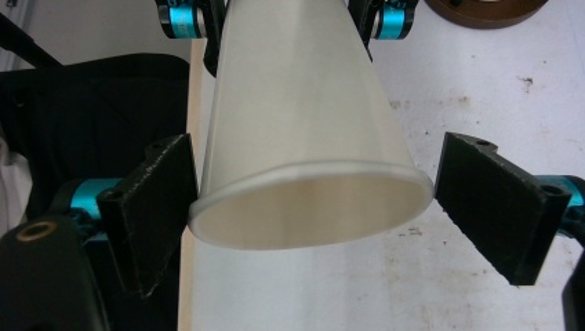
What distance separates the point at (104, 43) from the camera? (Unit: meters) 1.10 m
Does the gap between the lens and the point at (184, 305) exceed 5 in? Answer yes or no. yes
